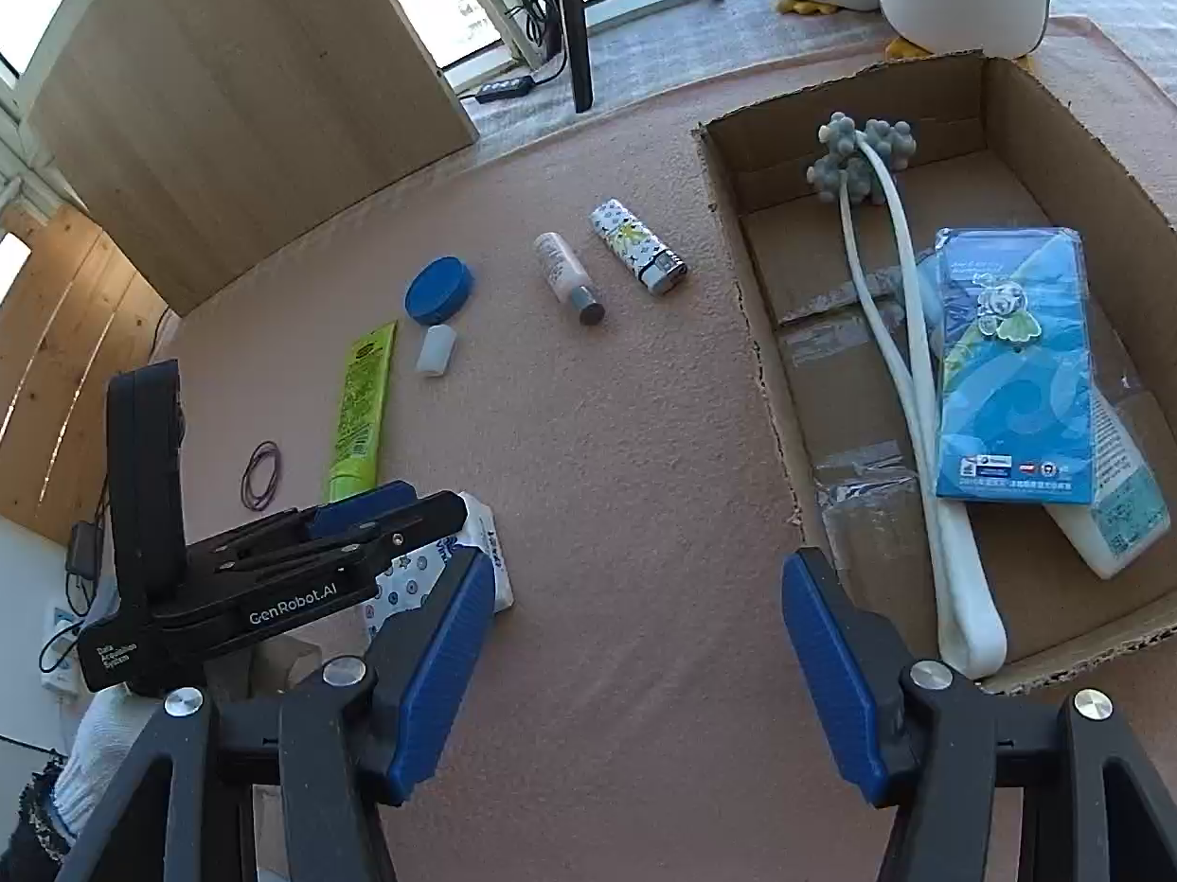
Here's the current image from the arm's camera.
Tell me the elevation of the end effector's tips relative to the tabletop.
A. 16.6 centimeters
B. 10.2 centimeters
B
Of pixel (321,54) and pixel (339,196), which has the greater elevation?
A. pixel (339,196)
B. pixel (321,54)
B
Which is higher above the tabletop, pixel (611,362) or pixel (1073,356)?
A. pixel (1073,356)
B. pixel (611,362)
A
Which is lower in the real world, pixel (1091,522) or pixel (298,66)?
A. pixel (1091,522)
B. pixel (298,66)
A
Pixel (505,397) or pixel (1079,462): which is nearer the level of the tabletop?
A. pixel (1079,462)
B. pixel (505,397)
B
